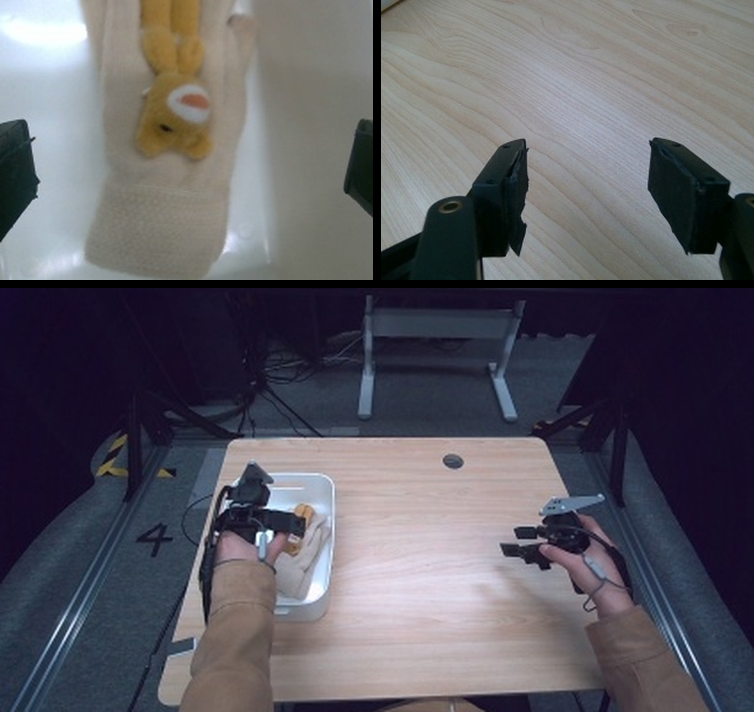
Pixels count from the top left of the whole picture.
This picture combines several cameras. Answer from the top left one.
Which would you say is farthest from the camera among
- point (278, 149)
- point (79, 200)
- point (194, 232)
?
point (278, 149)

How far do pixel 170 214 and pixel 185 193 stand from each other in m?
0.014

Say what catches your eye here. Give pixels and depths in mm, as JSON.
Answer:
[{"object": "cream knitted glove", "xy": [165, 172], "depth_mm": 175}, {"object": "yellow plush animal", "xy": [174, 99], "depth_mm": 166}]

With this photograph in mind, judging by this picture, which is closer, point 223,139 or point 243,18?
point 223,139

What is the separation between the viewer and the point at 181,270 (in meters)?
0.175

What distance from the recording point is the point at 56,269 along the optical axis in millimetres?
191

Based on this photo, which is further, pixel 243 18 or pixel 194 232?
pixel 243 18

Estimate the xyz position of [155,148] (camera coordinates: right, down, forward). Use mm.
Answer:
(-17, 4, 171)

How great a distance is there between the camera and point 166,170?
175 mm

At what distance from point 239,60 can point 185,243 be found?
118 mm

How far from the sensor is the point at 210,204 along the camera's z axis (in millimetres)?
180

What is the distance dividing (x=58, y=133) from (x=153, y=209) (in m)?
0.078

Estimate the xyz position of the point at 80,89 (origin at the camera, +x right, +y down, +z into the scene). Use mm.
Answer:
(-67, -32, 197)

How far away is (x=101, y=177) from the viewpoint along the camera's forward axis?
0.199 metres

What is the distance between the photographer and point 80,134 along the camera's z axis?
0.647 feet

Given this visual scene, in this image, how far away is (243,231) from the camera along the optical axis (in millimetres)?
222

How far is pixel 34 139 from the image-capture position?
0.188 m

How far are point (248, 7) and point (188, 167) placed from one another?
127 millimetres
